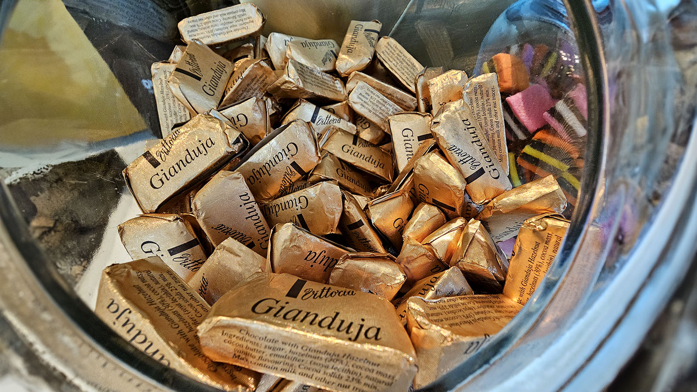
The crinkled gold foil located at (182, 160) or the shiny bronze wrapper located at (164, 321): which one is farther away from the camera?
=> The crinkled gold foil
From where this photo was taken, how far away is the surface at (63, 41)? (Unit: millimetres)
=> 151 mm
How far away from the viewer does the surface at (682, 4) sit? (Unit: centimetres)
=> 7.7 cm
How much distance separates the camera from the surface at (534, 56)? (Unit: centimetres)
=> 15.7 cm
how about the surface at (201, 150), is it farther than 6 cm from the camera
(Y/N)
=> Y
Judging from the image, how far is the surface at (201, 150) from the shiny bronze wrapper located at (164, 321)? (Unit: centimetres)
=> 6.3 cm
